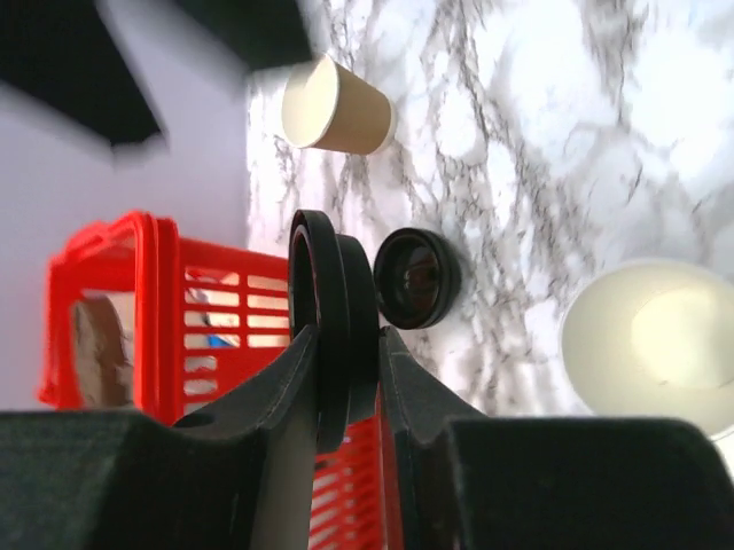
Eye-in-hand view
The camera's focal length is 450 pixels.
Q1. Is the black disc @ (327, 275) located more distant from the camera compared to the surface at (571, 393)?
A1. No.

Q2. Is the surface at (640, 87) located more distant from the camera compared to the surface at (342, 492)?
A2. No.

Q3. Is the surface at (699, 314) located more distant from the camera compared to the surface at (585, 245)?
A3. No.

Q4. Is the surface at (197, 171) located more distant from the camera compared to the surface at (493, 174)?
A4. Yes.

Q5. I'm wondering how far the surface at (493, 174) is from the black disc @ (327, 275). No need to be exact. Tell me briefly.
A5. The distance from the black disc @ (327, 275) to the surface at (493, 174) is 11 in.

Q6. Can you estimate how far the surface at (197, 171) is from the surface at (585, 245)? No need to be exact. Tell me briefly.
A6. Going straight from the surface at (585, 245) to the surface at (197, 171) covers 20 in.

